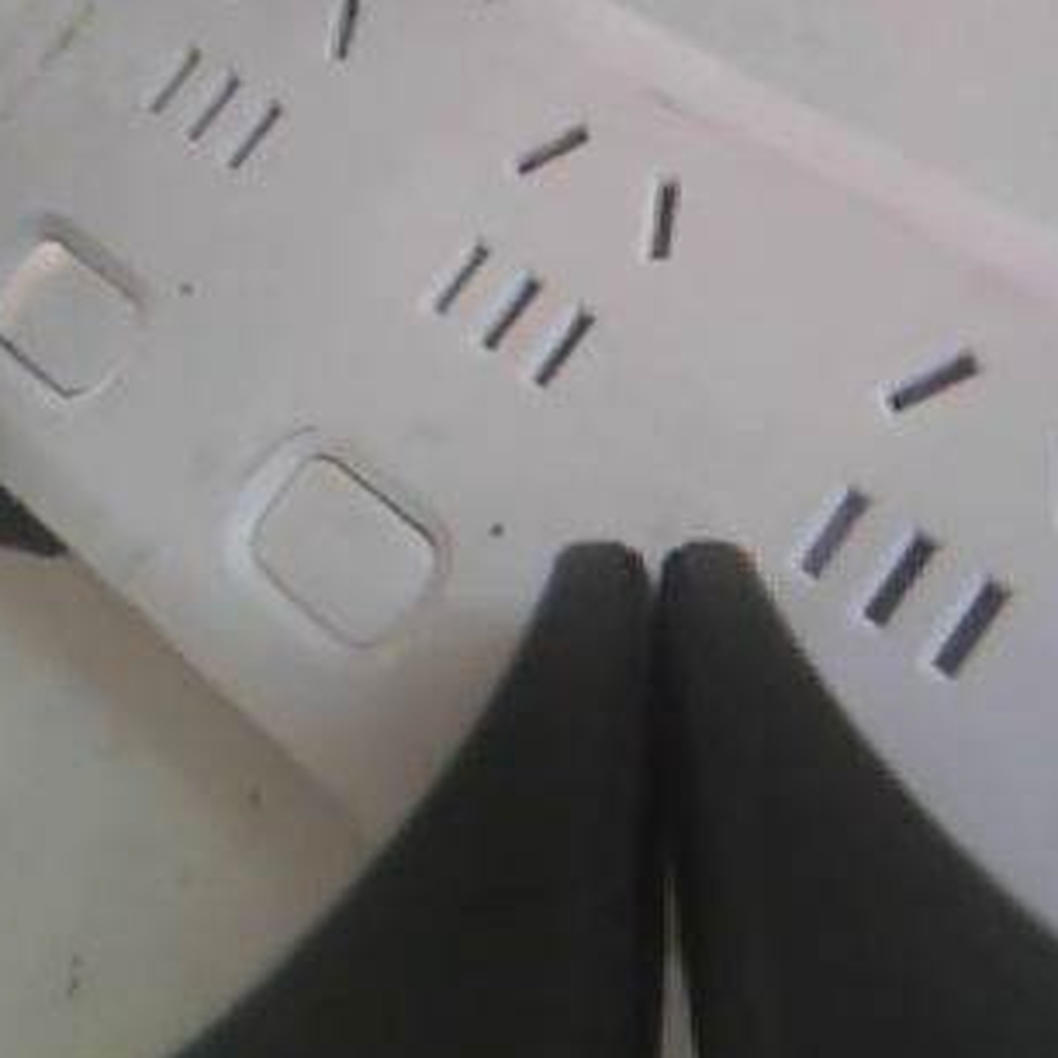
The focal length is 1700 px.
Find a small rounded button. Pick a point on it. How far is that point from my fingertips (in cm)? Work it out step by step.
Where the fingertips would meet: pixel (615, 750), depth ≈ 12.0 cm
Small rounded button: pixel (344, 551), depth ≈ 13.0 cm
Forward = object depth - fingertip depth = 13.0 - 12.0 = 1.0 cm
Right of the fingertips ≈ -2.1 cm
Down from the fingertips ≈ -1.2 cm
Distance = √(forward² + right² + down²) = √(1.0² + (-2.1)² + (-1.2)²) = 2.6 cm
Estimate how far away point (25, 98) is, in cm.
15.2
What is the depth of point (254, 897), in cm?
15.8
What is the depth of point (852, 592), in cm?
11.9
